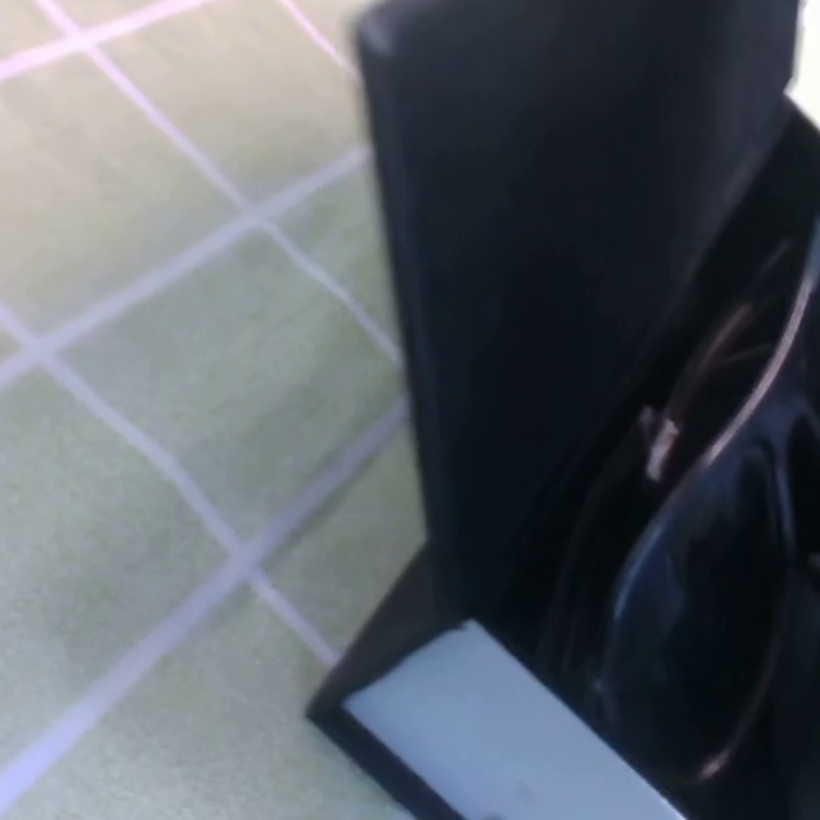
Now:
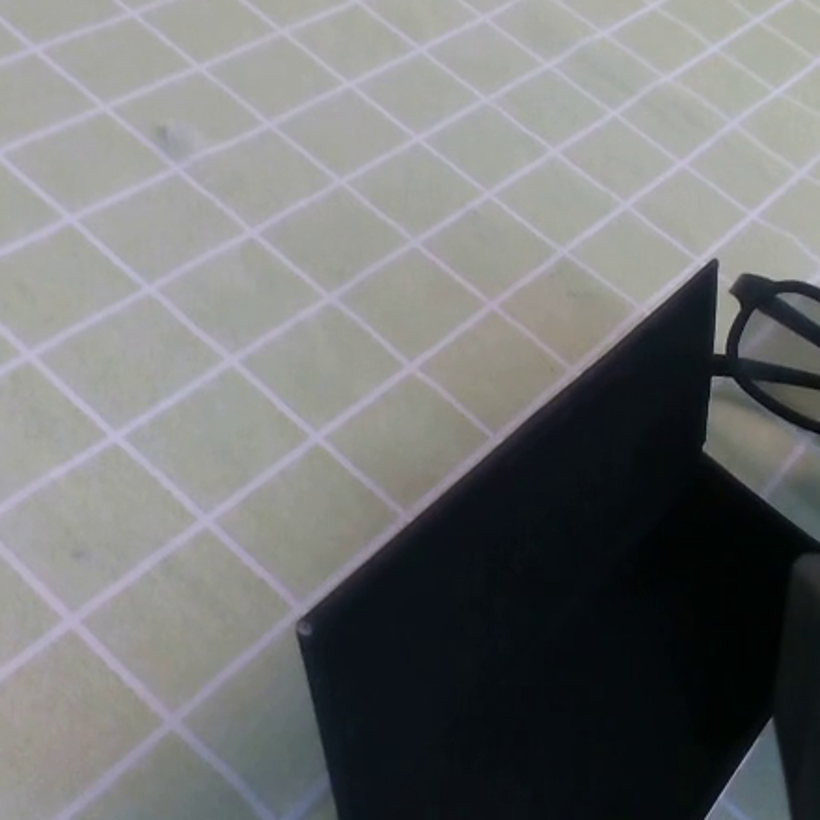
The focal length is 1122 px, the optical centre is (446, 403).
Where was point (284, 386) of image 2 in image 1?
out of view
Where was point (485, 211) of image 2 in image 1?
out of view
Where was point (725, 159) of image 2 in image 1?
out of view
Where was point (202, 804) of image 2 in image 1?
[103, 501]
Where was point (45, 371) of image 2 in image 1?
out of view
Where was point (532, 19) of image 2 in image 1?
out of view
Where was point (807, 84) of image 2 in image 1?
out of view
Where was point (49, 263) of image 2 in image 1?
out of view
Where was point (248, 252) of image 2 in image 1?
out of view
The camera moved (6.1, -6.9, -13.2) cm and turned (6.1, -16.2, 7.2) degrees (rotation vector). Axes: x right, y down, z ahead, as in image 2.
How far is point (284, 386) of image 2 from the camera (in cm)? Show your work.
In image 1: out of view, so can't triangulate
Estimated depth: about 37.3 cm
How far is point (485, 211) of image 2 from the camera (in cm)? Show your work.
In image 1: out of view, so can't triangulate
Estimated depth: about 46.7 cm
